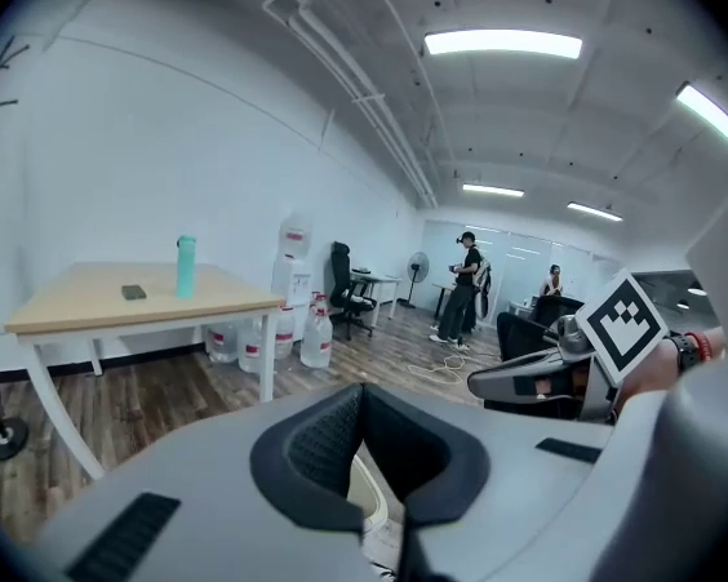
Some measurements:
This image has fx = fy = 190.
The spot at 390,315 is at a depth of 4.22m.
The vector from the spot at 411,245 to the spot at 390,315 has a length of 2.77m.
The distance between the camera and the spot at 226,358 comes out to 1.52m.
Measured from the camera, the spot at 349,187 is 2.91m away.
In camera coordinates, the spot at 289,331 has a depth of 1.84m.
